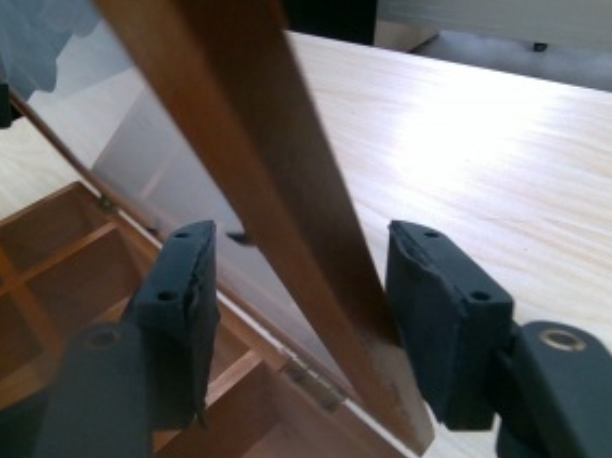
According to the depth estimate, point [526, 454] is 2.7 inches from the camera.
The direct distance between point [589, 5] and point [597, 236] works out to 69.8 inches.
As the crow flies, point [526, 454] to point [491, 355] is 0.6 inches.
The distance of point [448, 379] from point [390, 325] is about 0.6 inches.
